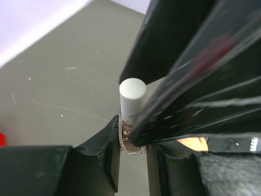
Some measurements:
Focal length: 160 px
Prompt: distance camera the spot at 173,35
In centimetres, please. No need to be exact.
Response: 9 centimetres

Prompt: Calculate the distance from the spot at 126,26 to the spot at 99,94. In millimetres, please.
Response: 356 millimetres

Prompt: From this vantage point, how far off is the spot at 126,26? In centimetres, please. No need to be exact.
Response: 69 centimetres

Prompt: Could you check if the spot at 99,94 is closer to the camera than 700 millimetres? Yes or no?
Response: yes

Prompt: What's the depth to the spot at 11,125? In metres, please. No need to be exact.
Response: 0.45 metres

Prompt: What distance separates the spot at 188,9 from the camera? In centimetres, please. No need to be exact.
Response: 8 centimetres

